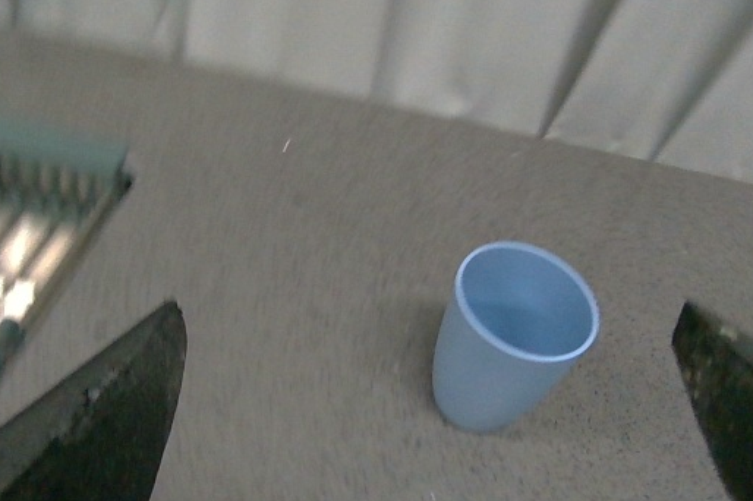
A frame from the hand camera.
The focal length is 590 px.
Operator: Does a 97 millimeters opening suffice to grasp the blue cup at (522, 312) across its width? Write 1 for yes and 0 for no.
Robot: 1
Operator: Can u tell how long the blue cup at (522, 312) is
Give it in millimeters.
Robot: 115 millimeters
